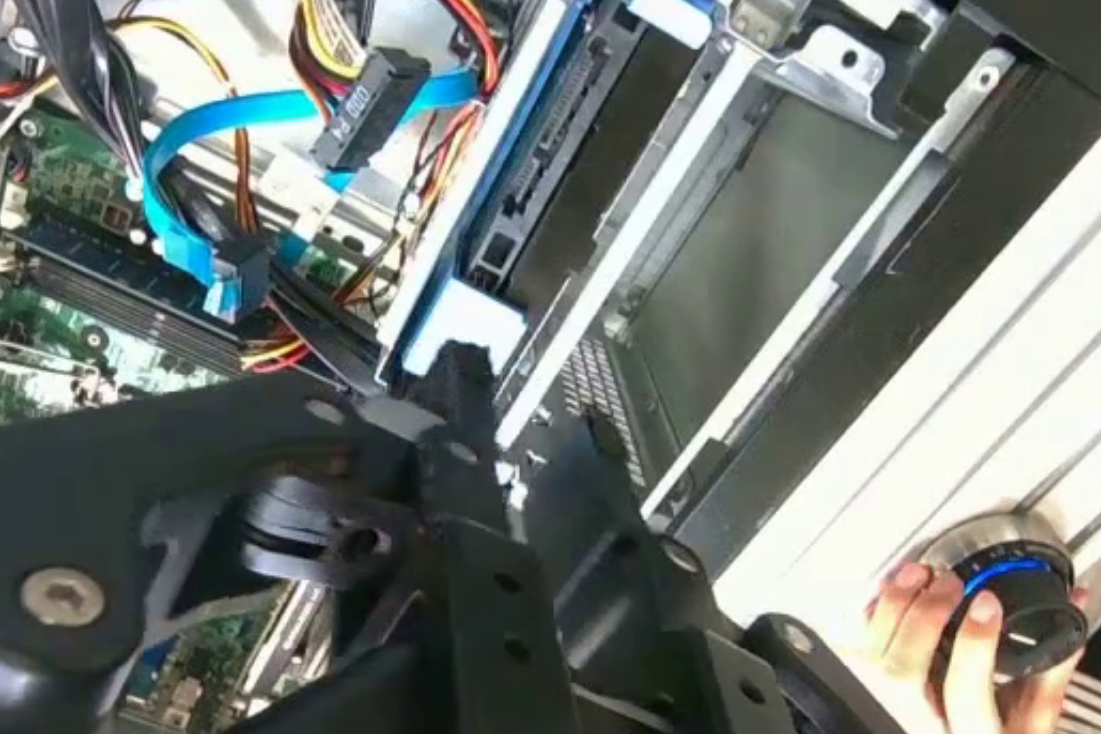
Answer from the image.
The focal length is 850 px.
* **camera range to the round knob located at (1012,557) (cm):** 40.1
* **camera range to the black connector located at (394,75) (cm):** 14.7
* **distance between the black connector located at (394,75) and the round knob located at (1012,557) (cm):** 38.8
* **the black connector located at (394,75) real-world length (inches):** 0.9
